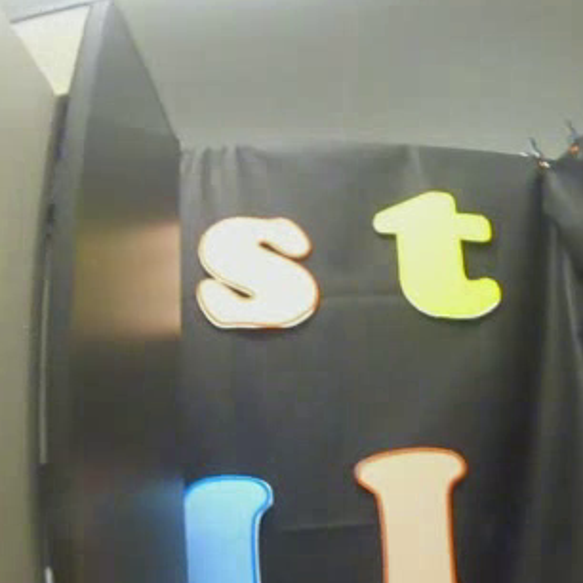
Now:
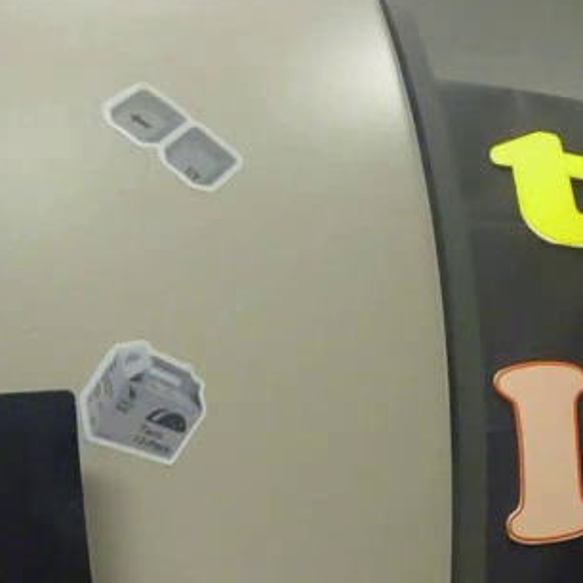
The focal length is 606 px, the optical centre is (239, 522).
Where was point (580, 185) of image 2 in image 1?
[472, 248]
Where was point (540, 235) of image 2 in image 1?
[421, 308]
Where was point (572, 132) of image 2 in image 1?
[471, 188]
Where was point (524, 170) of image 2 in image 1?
[409, 236]
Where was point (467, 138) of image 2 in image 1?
[352, 206]
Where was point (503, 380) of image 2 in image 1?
[366, 470]
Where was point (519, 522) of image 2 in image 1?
out of view
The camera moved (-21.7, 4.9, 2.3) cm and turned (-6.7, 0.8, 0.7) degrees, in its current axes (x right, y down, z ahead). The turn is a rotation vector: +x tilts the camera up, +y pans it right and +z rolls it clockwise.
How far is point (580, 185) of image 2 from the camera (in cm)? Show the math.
Match in image 1: (472, 248)
Lens distortion: too large to triangulate
Depth by eye: about 76.4 cm
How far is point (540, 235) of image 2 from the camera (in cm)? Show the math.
Match in image 1: (421, 308)
Lens distortion: too large to triangulate
Depth by eye: about 77.4 cm
